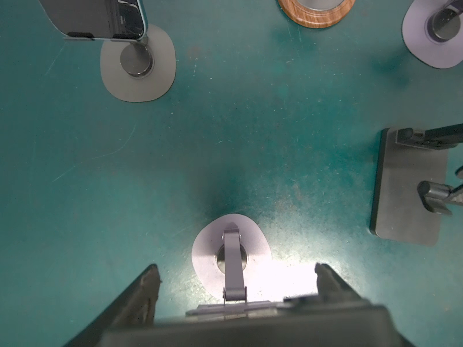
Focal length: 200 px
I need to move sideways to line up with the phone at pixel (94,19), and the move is 106 mm to the left.
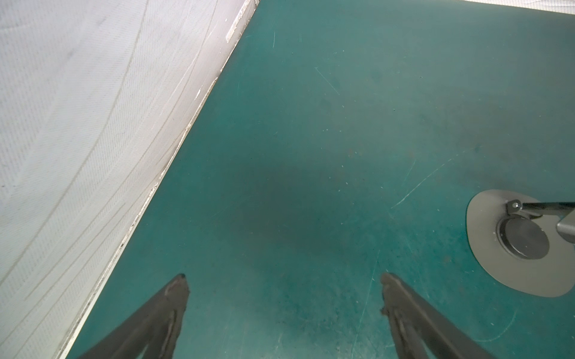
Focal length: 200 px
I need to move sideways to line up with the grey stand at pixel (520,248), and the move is 203 mm to the right.
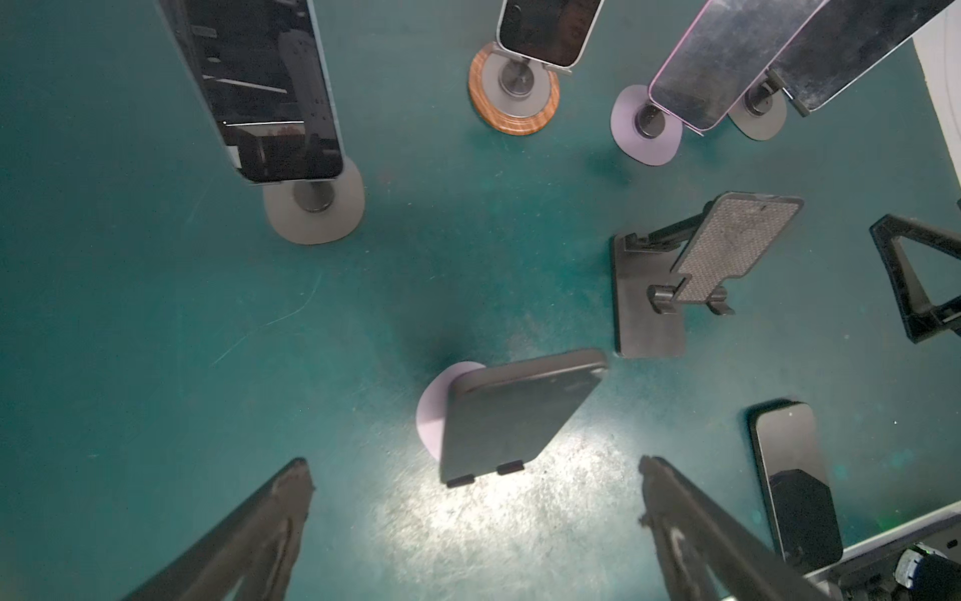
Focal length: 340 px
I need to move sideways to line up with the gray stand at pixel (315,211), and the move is 136 mm to the left.
